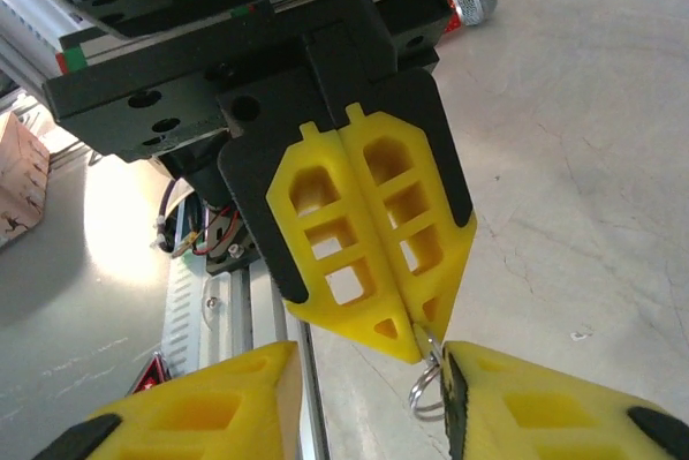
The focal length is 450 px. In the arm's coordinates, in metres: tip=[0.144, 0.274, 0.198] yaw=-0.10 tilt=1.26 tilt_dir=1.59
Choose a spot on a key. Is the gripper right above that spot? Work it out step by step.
Key: at (429, 344)
Where the gripper would land: below the image
Offset right in the image ≈ 0.009 m
Offset up in the image ≈ 0.011 m
Image right, in the arm's axes = (cos(yaw), sin(yaw)) = (cos(-0.10), sin(-0.10)) = (0.995, -0.100)
Image up, in the arm's axes = (-sin(yaw), cos(yaw)) = (0.100, 0.995)
Move = offset right · image right + offset up · image up = 0.009 · (0.995, -0.100) + 0.011 · (0.100, 0.995) = (0.010, 0.010) m
Goal = tip + move = (0.144, 0.274) + (0.010, 0.010) = (0.154, 0.284) m
Distance to move = √(0.010² + 0.010²) = 0.014 m
Lined up (within 0.02 m)? 0.014 < 0.02, so yes
